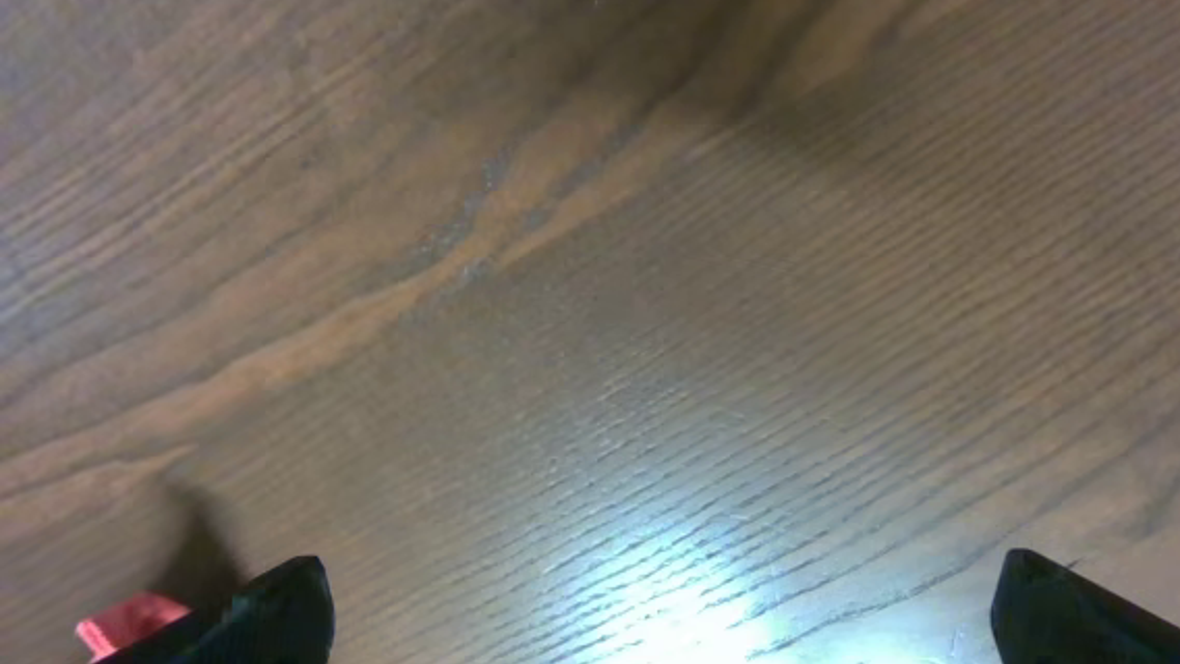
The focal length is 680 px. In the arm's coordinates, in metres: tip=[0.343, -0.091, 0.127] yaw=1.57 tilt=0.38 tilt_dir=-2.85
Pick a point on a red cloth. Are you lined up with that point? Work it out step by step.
Red cloth: pixel (139, 615)
Where the gripper would land: (704, 437)
Error right in the image ≈ -0.221 m
Error up in the image ≈ -0.078 m
Image right, in the arm's axes = (cos(yaw), sin(yaw)) = (cos(1.57), sin(1.57)) = (0.001, 1.000)
Image up, in the arm's axes = (-sin(yaw), cos(yaw)) = (-1.000, 0.001)
Move = error right × image right + error up × image up = -0.221 × (0.001, 1.000) + (-0.078) × (-1.000, 0.001) = (0.078, -0.221) m
Target = tip + move = (0.343, -0.091) + (0.078, -0.221) = (0.421, -0.312) m
Distance to move = √(0.078² + (-0.221)²) = 0.234 m
Lined up (within 0.02 m)? 0.234 ≥ 0.02, so no
